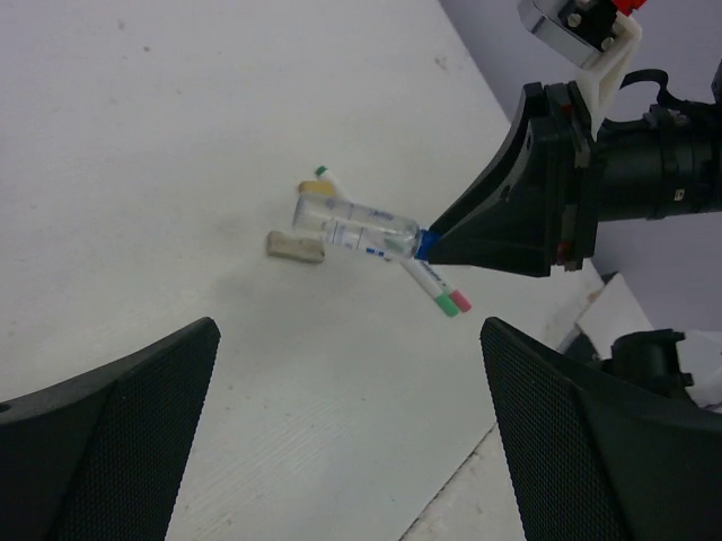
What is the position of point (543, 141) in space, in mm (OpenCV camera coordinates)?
(89, -68, 223)

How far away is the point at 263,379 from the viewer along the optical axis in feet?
1.167

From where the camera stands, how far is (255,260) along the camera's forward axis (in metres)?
0.387

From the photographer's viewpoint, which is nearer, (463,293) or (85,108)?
(85,108)

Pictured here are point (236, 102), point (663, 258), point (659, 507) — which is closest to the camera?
point (659, 507)

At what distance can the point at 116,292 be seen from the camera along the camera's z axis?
0.316 m

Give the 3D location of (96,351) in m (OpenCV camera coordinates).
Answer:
(-0.185, 0.053, 0.297)

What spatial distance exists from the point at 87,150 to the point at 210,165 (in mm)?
95

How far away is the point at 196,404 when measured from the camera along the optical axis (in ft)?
0.432

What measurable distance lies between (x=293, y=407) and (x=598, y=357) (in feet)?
1.526

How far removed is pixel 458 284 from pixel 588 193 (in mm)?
299

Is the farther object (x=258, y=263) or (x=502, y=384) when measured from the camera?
(x=258, y=263)

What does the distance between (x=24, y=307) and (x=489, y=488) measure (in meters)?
0.426

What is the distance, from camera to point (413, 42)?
25.64 inches

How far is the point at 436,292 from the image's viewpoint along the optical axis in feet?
1.609

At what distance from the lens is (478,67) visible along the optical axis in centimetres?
76.9

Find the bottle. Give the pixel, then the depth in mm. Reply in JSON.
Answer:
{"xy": [361, 231], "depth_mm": 297}

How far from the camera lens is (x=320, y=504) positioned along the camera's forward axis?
0.347 meters
